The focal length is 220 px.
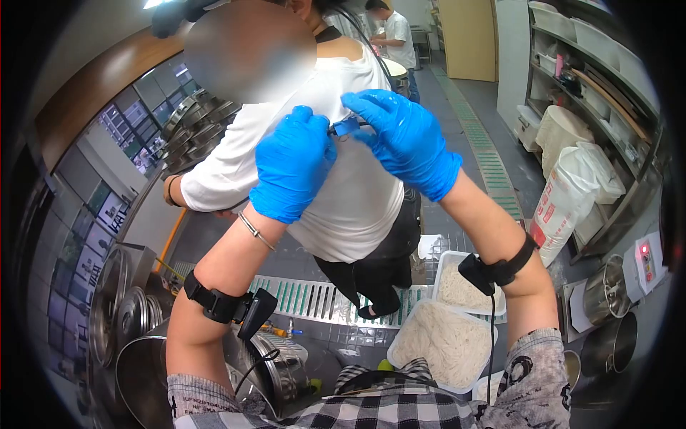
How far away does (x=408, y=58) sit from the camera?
1.718m

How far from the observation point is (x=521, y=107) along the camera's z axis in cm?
135.7

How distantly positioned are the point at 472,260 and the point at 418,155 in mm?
178

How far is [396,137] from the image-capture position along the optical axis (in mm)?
192

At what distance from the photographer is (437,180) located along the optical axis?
0.219 meters

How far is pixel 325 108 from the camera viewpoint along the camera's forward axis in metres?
0.239

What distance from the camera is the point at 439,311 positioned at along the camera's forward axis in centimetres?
104.3

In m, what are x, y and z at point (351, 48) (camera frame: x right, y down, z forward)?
(0.013, -0.269, 0.280)

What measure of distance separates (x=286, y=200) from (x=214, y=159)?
0.586ft

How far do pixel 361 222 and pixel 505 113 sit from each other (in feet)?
8.120

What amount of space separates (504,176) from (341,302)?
177.4cm

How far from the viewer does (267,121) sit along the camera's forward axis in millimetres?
230

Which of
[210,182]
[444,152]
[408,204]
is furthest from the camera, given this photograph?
[408,204]

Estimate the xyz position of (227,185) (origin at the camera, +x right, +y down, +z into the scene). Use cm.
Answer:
(-16.5, -4.3, 28.3)

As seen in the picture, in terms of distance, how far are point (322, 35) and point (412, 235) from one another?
50.6 centimetres

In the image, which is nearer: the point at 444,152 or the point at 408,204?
the point at 444,152

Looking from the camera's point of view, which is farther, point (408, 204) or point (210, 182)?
point (408, 204)

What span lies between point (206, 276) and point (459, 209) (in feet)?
0.931

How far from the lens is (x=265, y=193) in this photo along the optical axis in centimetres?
21.3

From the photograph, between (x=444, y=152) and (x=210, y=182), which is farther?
(x=210, y=182)

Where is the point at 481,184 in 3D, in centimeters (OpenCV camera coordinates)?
(127.4, -28.4, 171.5)

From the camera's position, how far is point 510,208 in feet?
4.724

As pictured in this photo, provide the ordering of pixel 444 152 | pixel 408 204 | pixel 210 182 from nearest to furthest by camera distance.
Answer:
pixel 444 152, pixel 210 182, pixel 408 204
